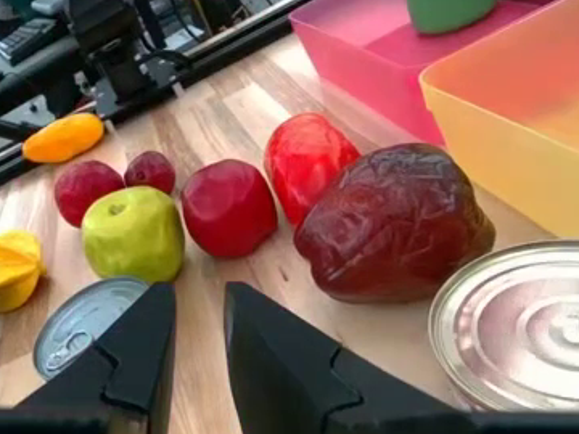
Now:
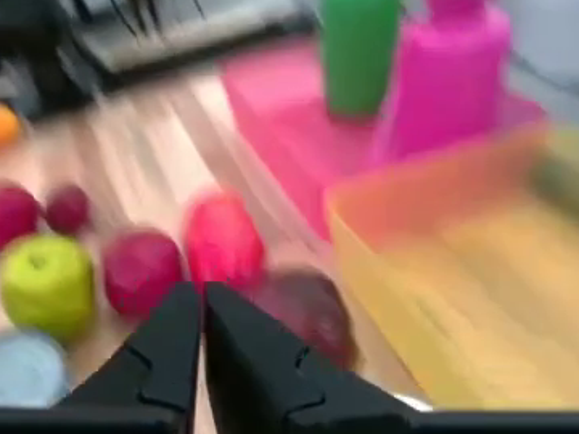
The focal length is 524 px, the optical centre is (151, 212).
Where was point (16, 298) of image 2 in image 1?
[97, 245]
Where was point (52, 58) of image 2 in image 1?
[129, 63]
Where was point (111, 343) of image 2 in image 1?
[204, 283]
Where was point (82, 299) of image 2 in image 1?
[165, 238]
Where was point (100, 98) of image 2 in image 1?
[178, 89]
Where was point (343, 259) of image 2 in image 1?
[454, 141]
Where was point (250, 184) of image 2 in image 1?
[339, 115]
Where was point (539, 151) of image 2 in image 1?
out of view
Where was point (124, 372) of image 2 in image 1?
on the gripper
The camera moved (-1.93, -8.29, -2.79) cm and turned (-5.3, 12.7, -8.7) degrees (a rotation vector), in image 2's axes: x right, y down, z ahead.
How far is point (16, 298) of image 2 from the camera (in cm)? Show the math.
In image 1: (97, 245)
Lens distortion: small
Corrected for the turn = (97, 245) rotated by (5.3, -12.7, 8.7) degrees = (-26, 179)
Shift in y = 179 − 298 = -119 px
Pixels from centre = 179 − 212 = -33 px
Depth = (focal length × move down − pixels from centre × move ahead) / shift = (524 × (-8.29) − (-33) × (-2.79)) / (-119) = (-4343.96 − 92.07) / (-119) = -4436.03 / (-119) = 37.3 cm
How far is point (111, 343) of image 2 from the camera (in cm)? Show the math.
In image 1: (204, 283)
Lens distortion: small
Corrected for the turn = (204, 283) rotated by (5.3, -12.7, 8.7) degrees = (80, 233)
Shift in y = 233 − 343 = -110 px
Pixels from centre = 233 − 212 = 21 px
Depth = (focal length × move down − pixels from centre × move ahead) / shift = (524 × (-8.29) − 21 × (-2.79)) / (-110) = (-4343.96 − (-58.59)) / (-110) = -4285.37 / (-110) = 39.0 cm
